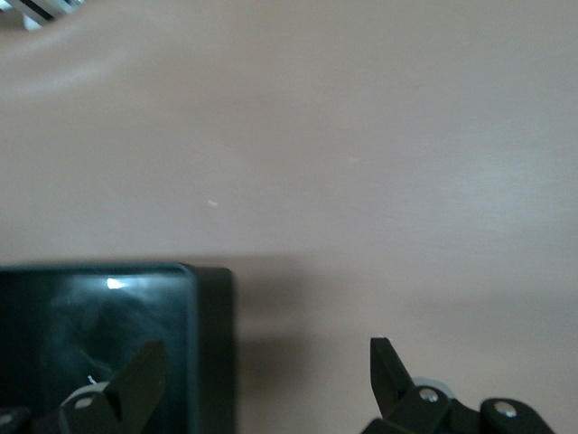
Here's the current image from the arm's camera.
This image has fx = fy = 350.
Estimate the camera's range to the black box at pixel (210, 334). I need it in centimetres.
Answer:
25.8 centimetres from the camera.
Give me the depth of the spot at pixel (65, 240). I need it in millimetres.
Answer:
I'd say 356 millimetres.
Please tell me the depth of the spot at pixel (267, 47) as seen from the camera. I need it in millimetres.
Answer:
Close to 335 millimetres.
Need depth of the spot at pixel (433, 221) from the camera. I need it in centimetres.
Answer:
Approximately 29.3 centimetres.
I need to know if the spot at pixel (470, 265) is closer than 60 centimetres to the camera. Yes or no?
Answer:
yes
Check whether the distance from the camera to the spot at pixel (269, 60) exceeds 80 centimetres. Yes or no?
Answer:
no
